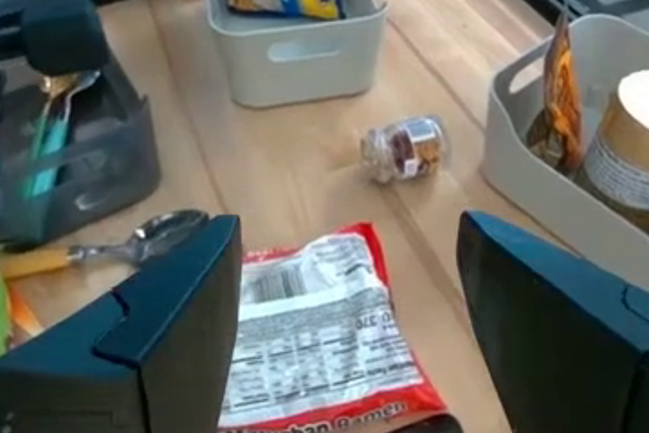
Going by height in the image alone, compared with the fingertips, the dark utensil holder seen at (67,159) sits higher.
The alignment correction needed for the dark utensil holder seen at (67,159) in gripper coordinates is 16.5 centimetres to the left and 8.4 centimetres down.
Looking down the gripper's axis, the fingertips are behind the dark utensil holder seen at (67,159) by 25.2 centimetres.
